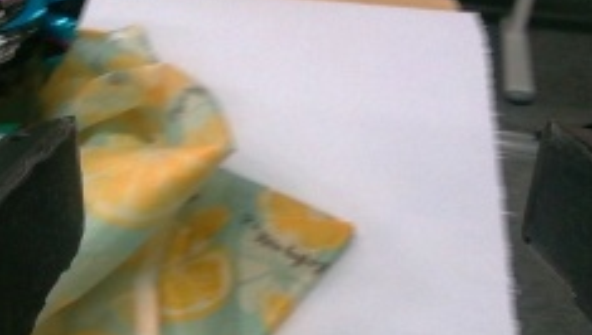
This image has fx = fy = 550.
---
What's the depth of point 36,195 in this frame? ~7.6 centimetres
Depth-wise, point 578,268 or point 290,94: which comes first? Point 578,268
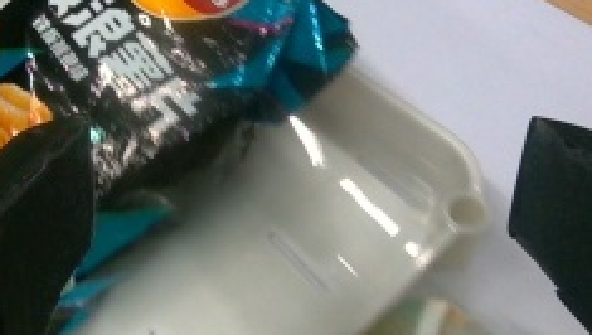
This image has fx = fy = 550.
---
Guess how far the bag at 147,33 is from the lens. ~20.0 centimetres
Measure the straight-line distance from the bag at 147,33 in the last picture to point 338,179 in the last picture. ~10.9 centimetres
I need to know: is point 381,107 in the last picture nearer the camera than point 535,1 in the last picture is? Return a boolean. True
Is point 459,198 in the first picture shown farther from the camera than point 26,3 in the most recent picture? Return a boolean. True
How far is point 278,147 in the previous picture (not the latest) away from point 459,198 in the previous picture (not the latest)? ~9.9 centimetres
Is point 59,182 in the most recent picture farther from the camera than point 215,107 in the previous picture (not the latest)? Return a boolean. False
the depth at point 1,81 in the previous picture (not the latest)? ~23.9 centimetres
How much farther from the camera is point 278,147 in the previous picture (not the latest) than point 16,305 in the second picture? 24.4 centimetres
